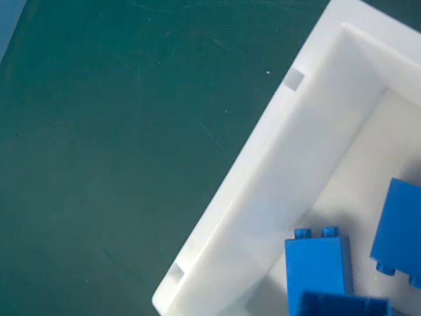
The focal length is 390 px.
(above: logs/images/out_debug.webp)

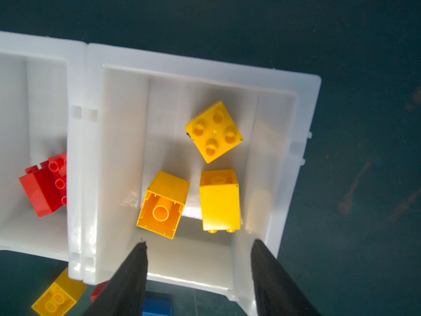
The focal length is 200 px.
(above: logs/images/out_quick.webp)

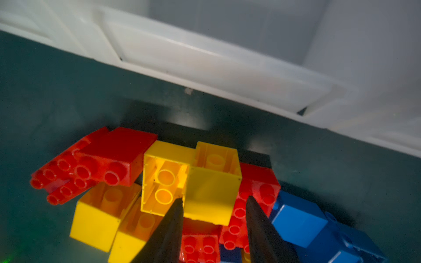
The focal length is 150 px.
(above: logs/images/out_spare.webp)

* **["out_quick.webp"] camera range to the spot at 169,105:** 17cm.
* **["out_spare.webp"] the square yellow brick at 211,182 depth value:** 9cm.
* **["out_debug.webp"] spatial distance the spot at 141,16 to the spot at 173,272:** 21cm.
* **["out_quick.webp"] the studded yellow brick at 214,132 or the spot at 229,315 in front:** The studded yellow brick at 214,132.
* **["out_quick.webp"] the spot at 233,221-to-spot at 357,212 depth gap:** 3cm.
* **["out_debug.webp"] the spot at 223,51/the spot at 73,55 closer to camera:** The spot at 223,51.
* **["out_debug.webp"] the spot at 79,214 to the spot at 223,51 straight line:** 17cm.
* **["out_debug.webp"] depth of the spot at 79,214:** 34cm.
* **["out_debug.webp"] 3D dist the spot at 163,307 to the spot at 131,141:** 16cm.
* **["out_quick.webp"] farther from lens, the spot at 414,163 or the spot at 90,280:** The spot at 414,163.
